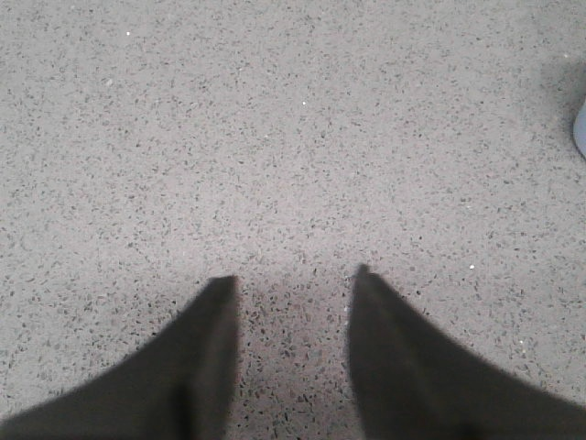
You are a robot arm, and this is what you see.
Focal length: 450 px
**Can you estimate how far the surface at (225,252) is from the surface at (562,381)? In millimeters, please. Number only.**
187

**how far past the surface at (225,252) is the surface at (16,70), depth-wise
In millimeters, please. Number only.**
50

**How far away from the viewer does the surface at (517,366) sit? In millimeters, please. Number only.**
232

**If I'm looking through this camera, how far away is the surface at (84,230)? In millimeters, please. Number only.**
253

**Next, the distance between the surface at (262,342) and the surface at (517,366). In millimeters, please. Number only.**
131

